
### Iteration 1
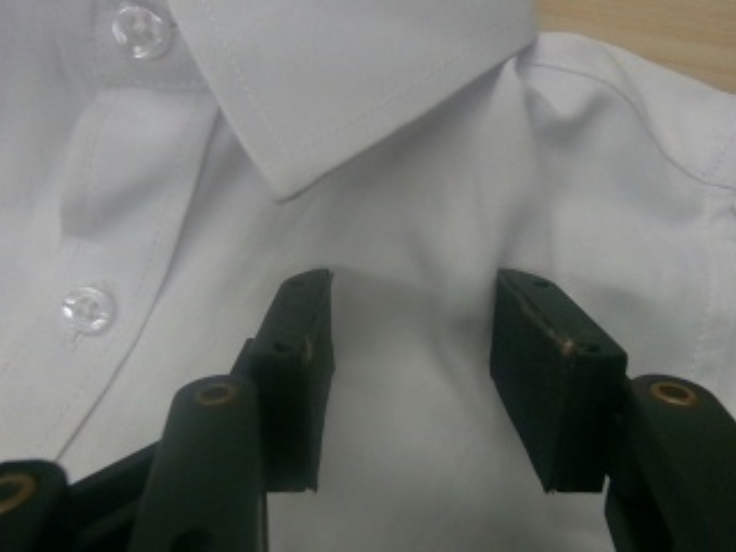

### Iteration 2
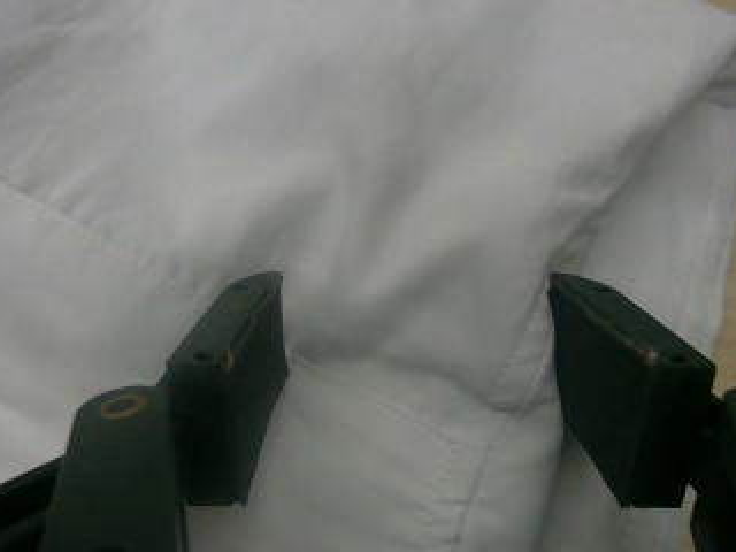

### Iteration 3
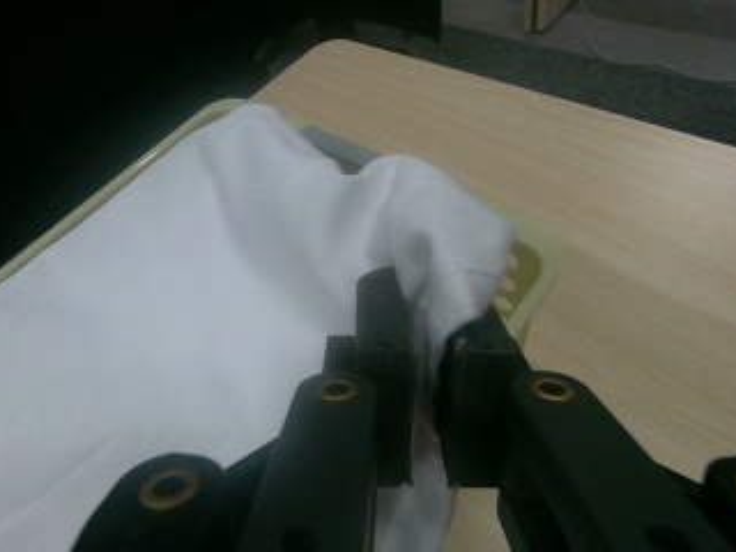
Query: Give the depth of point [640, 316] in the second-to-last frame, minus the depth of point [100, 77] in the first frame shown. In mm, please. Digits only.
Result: -40
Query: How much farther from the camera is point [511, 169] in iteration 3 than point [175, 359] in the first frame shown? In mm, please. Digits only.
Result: 226
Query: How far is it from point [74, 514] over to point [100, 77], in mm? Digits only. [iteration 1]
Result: 97
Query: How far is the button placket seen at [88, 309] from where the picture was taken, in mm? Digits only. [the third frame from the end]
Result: 101
